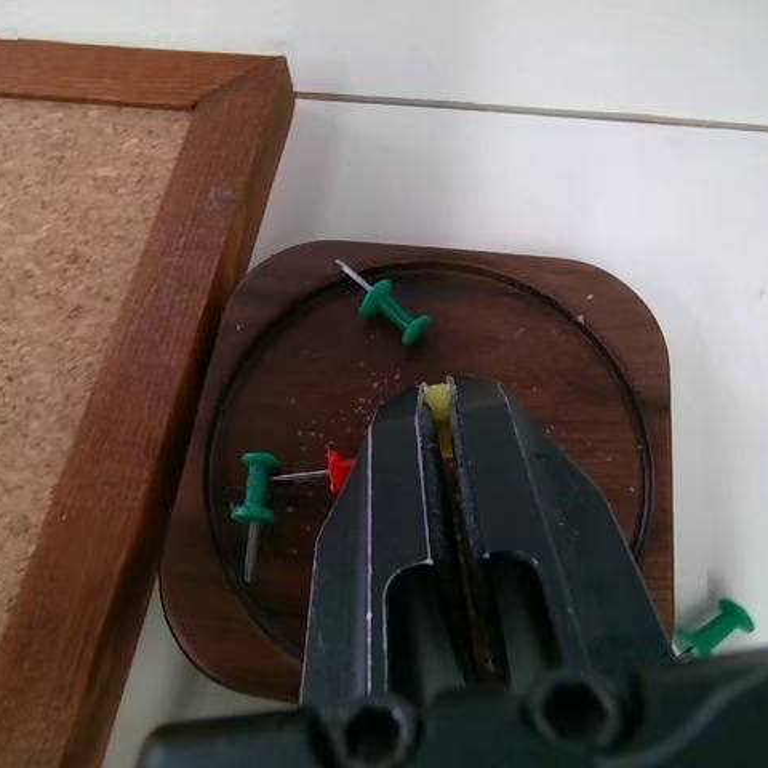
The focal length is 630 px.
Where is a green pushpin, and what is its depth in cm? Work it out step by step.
Location: (378, 303)
Edge pixels: (336, 263), (420, 337)
Apparent size = √((420 − 336)² + (337 − 263)²) = 112 px
Real size ≈ 2.5 cm
Depth = focal length × real size / apparent size = 630 × 2.5 / 112 = 14.1 cm
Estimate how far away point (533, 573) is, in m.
0.06
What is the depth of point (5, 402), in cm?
13.0
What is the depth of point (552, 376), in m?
0.13
